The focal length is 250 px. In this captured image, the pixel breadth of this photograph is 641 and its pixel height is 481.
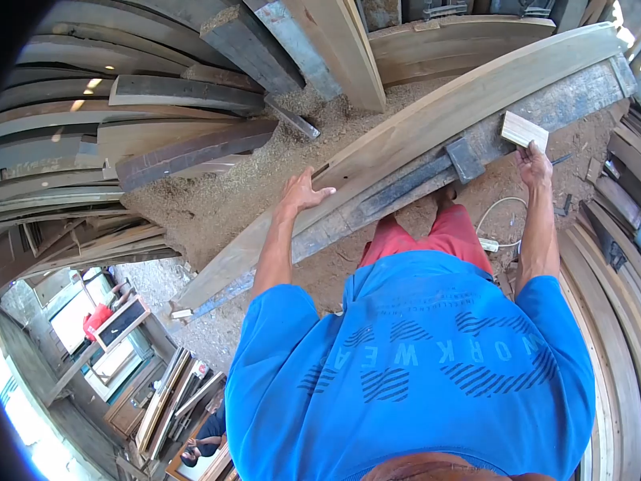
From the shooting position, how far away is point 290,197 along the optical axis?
542 mm

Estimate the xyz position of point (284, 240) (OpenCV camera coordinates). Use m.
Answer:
(-0.074, 0.001, 0.509)

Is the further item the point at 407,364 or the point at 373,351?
the point at 373,351

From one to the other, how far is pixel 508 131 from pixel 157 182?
1.403 m

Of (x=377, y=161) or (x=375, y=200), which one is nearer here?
(x=377, y=161)

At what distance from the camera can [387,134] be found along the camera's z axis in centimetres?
47.7

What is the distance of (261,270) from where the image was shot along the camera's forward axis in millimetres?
476

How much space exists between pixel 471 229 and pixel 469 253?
0.127 meters

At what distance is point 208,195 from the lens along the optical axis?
121.0cm

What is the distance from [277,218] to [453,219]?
21.40 inches

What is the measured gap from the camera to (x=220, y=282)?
93.3cm

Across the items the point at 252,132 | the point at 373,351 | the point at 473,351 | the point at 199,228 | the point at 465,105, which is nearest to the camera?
the point at 473,351

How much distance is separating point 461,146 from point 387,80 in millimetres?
531

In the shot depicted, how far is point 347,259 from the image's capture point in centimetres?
149.6

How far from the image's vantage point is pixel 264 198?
3.884 feet

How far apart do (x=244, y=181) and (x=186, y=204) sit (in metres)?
0.378

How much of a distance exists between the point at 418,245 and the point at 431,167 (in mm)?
208

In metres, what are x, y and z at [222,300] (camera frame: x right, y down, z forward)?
(-0.448, 0.269, 1.039)

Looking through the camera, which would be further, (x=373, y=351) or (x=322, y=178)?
(x=322, y=178)

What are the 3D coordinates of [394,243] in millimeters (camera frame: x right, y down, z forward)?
(212, 7, 689)

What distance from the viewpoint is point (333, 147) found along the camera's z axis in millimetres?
1028

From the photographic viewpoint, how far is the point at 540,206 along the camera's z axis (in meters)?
0.344

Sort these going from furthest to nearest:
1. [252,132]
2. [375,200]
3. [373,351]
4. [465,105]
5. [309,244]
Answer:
[252,132] > [309,244] > [375,200] > [465,105] > [373,351]
